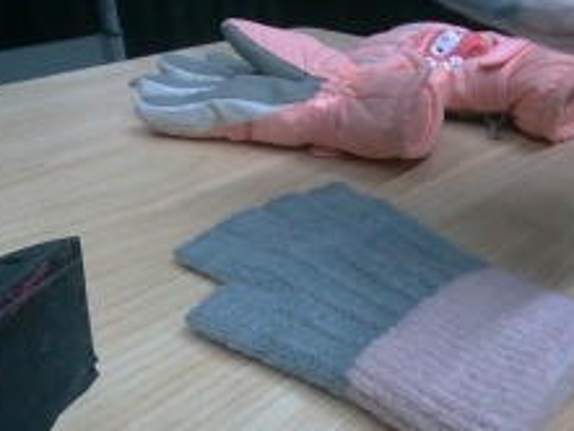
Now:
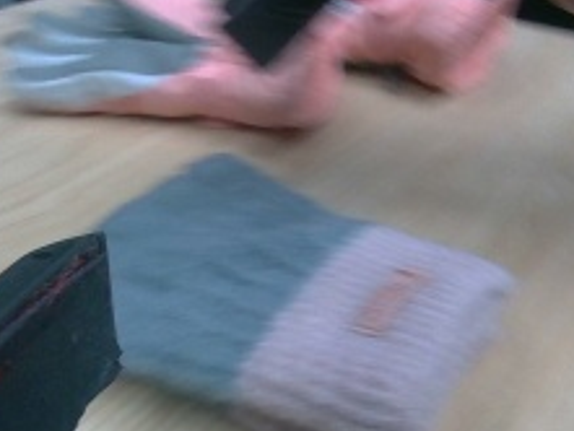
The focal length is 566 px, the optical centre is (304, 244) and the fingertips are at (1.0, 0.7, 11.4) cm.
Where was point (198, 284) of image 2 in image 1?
[313, 288]
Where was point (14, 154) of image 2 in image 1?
[141, 165]
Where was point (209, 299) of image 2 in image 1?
[322, 302]
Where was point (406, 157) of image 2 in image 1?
[507, 191]
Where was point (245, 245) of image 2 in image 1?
[359, 259]
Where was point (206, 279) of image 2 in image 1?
[320, 284]
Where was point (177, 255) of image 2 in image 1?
[293, 261]
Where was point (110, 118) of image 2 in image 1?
[227, 143]
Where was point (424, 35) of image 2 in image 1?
[527, 88]
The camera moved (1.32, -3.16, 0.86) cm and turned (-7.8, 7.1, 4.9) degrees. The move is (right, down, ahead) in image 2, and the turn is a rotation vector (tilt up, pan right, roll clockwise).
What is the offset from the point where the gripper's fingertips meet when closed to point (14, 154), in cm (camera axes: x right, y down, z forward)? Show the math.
Same point in image 1: (141, 165)
Lens distortion: small
Without the rotation = (141, 165) rotated by (7.8, -7.1, -4.9) degrees = (46, 97)
Disparity in y = 97 - 154 = -57 px
Pixels from centre = 97 - 244 = -147 px
Depth = (focal length * move down - pixels from centre * move ahead) / disparity = (566 * (-3.16) - (-147) * 0.86) / (-57) = (-1788.56 - (-126.42)) / (-57) = -1662.14 / (-57) = 29.2 cm
Right of the camera = (x - centre x) * depth / focal length = (14 - 304) * 29.2 / 566 = -15.0 cm
Down from the camera = (y - centre y) * depth / focal length = (154 - 244) * 29.2 / 566 = -4.6 cm
Offset = (right, down, depth) - fingertips = (-15.0, -4.6, 29.2) - (1.0, 0.7, 11.4) = (-16.0, -5.3, 17.8) cm
Between the fingers? no
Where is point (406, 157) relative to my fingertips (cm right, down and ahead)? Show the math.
Same point in image 1: (507, 191)
Lens distortion: small
Without the rotation = (507, 191) rotated by (7.8, -7.1, -4.9) degrees = (426, 101)
Disparity in y = 101 - 157 = -56 px
Pixels from centre = 101 - 244 = -143 px
Depth = (focal length * move down - pixels from centre * move ahead) / disparity = (566 * (-3.16) - (-143) * 0.86) / (-56) = (-1788.56 - (-122.98)) / (-56) = -1665.58 / (-56) = 29.7 cm
Right of the camera = (x - centre x) * depth / focal length = (406 - 304) * 29.7 / 566 = 5.4 cm
Down from the camera = (y - centre y) * depth / focal length = (157 - 244) * 29.7 / 566 = -4.6 cm
Offset = (right, down, depth) - fingertips = (5.4, -4.6, 29.7) - (1.0, 0.7, 11.4) = (4.4, -5.3, 18.3) cm
Between the fingers? no
